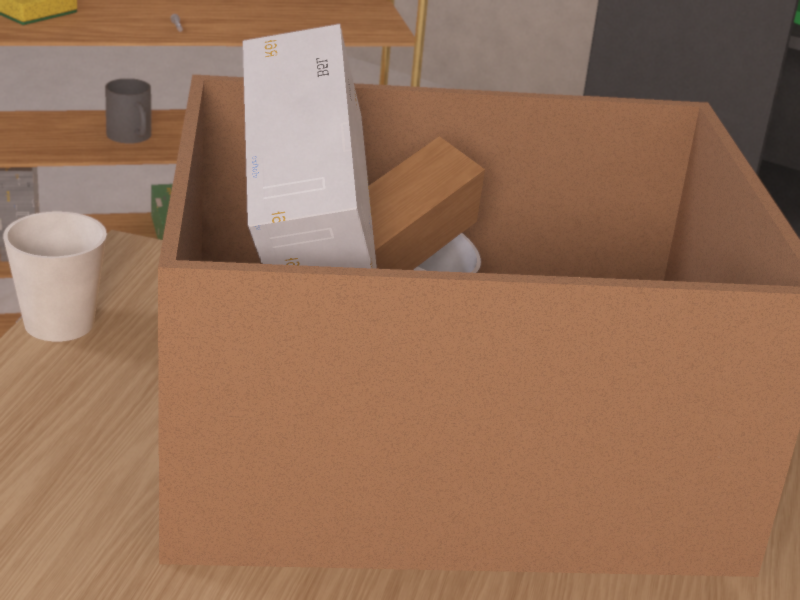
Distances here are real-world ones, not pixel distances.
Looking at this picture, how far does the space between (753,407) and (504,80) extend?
10.138 feet

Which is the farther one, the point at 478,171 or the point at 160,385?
the point at 478,171

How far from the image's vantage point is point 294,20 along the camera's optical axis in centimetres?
242.5

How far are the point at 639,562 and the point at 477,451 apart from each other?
0.484ft

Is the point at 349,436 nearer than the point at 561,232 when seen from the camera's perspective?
Yes

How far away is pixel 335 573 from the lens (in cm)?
90.2

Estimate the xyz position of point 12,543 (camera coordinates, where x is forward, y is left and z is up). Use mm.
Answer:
(901, 252, -159)

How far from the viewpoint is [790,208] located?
2.069 m

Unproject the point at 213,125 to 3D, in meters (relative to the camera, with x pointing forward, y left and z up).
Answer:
(1.056, 0.142, 0.133)

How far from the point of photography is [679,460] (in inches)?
34.64

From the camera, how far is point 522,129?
1.074 metres

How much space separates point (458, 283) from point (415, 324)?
0.120 feet

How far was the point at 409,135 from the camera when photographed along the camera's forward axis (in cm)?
107.0

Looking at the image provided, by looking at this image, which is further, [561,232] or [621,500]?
[561,232]

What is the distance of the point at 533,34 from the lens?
3.770 metres

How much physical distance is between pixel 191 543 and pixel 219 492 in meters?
0.045

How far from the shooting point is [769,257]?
35.90 inches

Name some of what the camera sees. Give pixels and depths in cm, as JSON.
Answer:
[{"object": "cup", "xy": [56, 280], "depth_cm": 107.5}]
